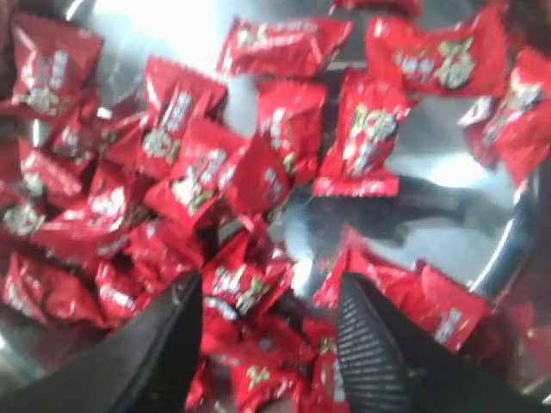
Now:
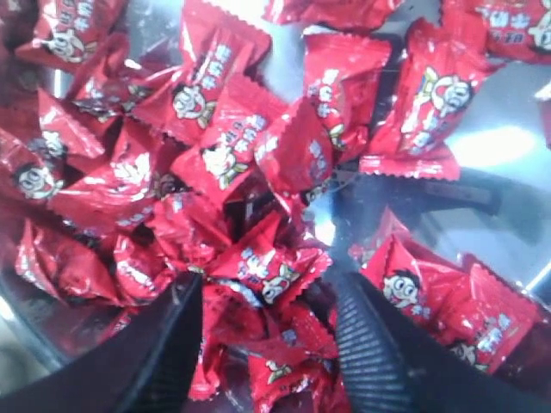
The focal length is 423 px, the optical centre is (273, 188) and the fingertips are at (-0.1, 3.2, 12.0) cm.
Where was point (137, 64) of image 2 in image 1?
[108, 113]
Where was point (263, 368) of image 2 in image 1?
[244, 375]
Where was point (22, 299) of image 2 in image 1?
[11, 327]
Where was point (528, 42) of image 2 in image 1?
[436, 81]
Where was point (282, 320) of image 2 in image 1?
[258, 329]
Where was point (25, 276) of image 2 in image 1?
[12, 305]
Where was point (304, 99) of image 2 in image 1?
[257, 134]
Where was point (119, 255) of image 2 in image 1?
[101, 281]
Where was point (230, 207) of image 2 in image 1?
[201, 231]
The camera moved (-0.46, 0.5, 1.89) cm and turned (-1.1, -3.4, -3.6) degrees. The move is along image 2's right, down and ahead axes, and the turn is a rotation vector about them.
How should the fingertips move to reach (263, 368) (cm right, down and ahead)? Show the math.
Same point in image 1: (244, 375)
Lens distortion: small
Without the rotation = (244, 375) rotated by (1.1, 3.4, 3.6) degrees = (258, 363)
Shift in x = 258 − 263 = -5 px, too small to triangulate
Depth ≈ 14.8 cm
Right of the camera = (x − centre x) × depth / focal length = (263 − 273) × 14.8 / 423 = -0.3 cm
Down from the camera = (y − centre y) × depth / focal length = (368 − 188) × 14.8 / 423 = 6.3 cm
Offset = (right, down, depth) − fingertips = (-0.3, 6.3, 14.8) − (-0.1, 3.2, 12.0) = (-0.2, 3.1, 2.8) cm
Between the fingers? no
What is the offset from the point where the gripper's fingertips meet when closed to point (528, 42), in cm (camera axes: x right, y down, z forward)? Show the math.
Same point in image 1: (436, 81)
Lens distortion: small
Without the rotation = (436, 81) rotated by (1.1, 3.4, 3.6) degrees = (473, 81)
Shift in x = 473 − 528 = -55 px
Pixels from centre = 473 − 273 = 200 px
Depth = (focal length × move right − pixels from centre × move ahead) / shift = (423 × (-0.46) − 200 × 1.89) / (-55) = (-194.58 − 378) / (-55) = -572.58 / (-55) = 10.4 cm
Right of the camera = (x − centre x) × depth / focal length = (528 − 273) × 10.4 / 423 = 6.3 cm
Down from the camera = (y − centre y) × depth / focal length = (42 − 188) × 10.4 / 423 = -3.6 cm
Offset = (right, down, depth) − fingertips = (6.3, -3.6, 10.4) − (-0.1, 3.2, 12.0) = (6.4, -6.8, -1.6) cm
Between the fingers? no
